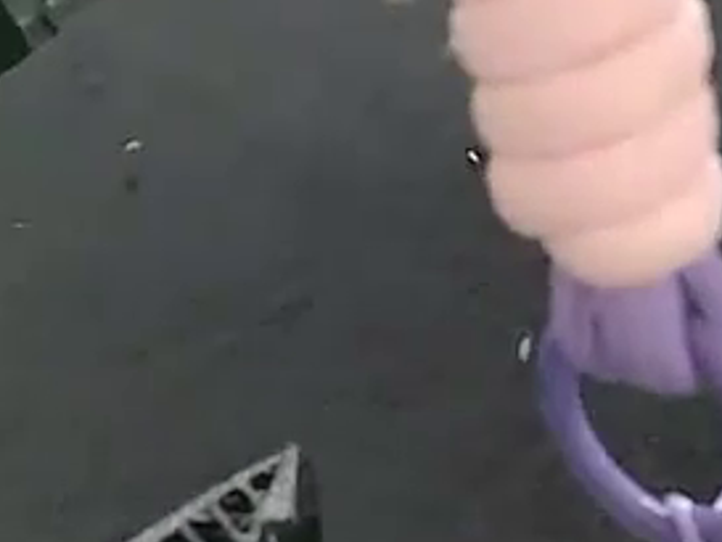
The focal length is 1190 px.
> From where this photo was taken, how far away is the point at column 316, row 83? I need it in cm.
50.1
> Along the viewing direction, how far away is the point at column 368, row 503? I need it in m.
0.360
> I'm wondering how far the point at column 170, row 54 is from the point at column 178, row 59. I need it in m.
0.006
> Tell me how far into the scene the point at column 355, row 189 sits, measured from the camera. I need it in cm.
45.1
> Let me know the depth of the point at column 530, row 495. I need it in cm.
34.3
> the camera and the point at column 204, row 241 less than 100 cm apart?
yes
